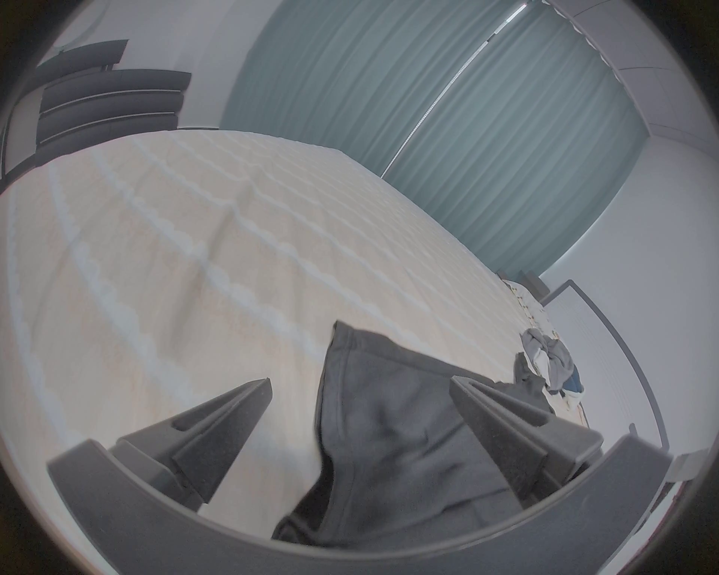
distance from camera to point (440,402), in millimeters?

166 mm or so.

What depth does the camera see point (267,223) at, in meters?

That's 0.212 m.

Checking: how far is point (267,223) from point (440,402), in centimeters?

27.2 cm or so.

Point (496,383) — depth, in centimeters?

The depth is 24.7 cm.

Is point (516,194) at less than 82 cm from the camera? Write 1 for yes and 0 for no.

0

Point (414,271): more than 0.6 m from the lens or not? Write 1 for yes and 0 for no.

0

